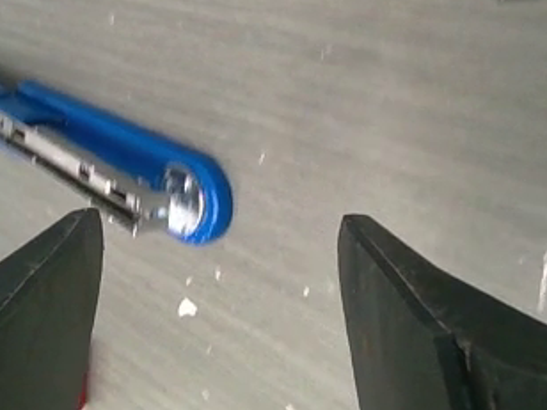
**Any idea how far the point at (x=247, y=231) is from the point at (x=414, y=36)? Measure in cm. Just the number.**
10.0

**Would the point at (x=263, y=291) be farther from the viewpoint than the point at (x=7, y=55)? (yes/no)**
No.

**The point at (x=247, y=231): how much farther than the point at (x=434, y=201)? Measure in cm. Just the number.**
5.3

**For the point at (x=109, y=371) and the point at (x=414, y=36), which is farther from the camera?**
point at (x=109, y=371)

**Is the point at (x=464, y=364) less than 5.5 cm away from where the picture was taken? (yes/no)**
No.

